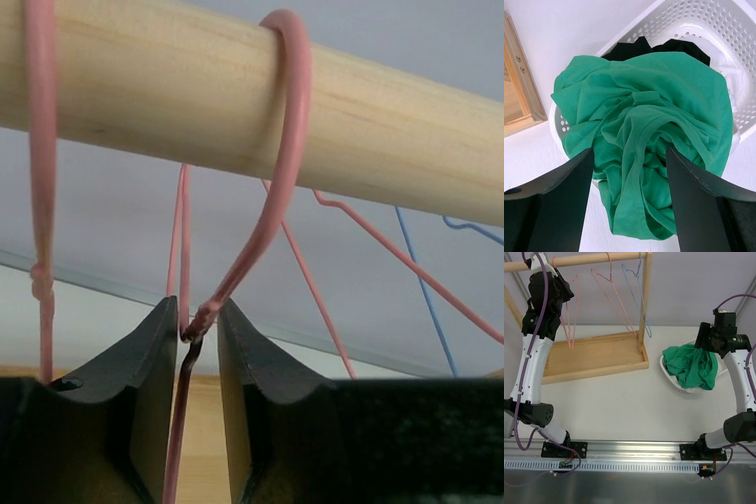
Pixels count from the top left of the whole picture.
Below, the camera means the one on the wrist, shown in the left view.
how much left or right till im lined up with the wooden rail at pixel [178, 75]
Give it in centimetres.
left by 0.2
